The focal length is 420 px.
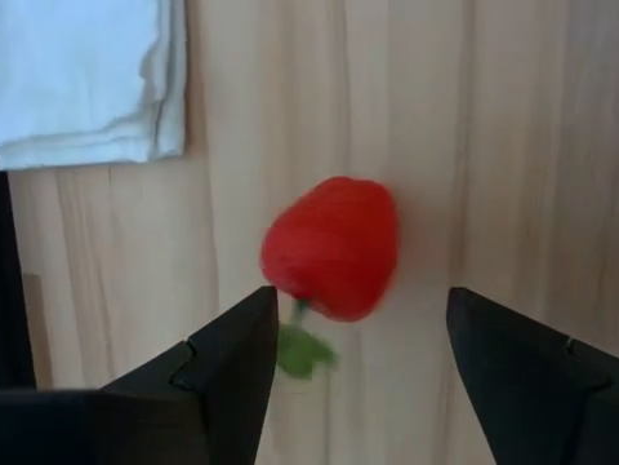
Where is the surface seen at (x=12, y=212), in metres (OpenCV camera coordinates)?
(-0.163, -0.011, 0.234)

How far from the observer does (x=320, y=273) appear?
113 mm

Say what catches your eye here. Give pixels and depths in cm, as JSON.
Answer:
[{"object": "folded white cloth", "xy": [79, 78], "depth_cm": 17.7}, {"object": "small red strawberry", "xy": [332, 248], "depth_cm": 11.3}]

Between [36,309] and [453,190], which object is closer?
[453,190]

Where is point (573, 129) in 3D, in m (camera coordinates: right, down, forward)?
(0.071, -0.028, 0.109)

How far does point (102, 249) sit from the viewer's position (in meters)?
0.205

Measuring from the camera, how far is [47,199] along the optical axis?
0.723 ft

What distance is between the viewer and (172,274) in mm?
185

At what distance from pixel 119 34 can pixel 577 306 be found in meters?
0.185

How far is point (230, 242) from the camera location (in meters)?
0.168

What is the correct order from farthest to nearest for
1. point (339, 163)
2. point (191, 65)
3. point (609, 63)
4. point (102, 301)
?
point (102, 301)
point (191, 65)
point (339, 163)
point (609, 63)

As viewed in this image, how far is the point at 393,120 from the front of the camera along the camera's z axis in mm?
131

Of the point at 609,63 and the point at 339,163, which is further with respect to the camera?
the point at 339,163

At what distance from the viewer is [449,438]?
5.32 inches

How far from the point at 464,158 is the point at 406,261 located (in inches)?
1.45

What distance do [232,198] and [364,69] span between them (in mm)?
69

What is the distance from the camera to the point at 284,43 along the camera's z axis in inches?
5.74

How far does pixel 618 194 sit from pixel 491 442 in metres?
0.073
